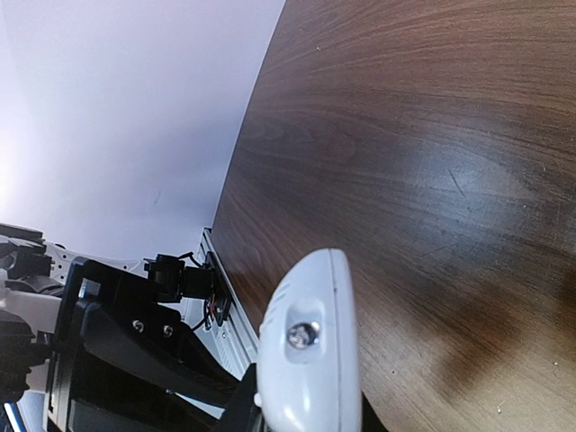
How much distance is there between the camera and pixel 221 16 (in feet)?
1.99

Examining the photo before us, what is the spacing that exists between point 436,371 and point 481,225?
97 millimetres

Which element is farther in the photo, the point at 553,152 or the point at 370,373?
the point at 370,373

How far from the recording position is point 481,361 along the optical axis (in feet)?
0.46

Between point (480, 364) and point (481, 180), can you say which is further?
point (481, 180)

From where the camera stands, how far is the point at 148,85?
59.8cm

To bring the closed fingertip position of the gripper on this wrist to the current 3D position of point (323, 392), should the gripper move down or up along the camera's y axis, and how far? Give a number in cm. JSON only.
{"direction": "up", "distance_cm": 2.2}

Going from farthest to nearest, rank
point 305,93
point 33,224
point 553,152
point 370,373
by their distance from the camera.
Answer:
point 33,224 → point 305,93 → point 370,373 → point 553,152

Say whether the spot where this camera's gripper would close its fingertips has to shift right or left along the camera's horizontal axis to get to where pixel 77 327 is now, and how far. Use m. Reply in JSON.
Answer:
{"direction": "left", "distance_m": 0.096}

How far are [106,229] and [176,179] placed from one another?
8.88 inches

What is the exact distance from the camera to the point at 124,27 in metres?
0.54

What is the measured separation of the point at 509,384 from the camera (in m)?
0.12

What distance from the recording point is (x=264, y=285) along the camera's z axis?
0.41 meters

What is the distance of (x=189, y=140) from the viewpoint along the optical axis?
675 mm

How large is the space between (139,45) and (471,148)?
2.293 feet

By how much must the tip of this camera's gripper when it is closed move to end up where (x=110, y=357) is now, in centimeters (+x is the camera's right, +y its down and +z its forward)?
(-7.4, 0.2, 0.5)

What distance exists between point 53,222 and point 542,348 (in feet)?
2.88

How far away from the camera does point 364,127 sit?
282mm

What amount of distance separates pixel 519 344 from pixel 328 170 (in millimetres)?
246

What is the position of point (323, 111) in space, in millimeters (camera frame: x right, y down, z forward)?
(38, -125, 357)

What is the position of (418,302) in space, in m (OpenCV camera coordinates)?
(0.087, 0.061, 0.193)

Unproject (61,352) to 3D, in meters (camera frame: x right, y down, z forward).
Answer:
(-0.105, 0.063, 0.101)

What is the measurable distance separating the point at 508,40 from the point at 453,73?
0.175ft

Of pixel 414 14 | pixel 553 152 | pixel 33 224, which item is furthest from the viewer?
pixel 33 224

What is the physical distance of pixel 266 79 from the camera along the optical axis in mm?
581

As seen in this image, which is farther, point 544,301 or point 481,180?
point 481,180

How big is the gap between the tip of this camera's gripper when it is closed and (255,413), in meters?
0.03
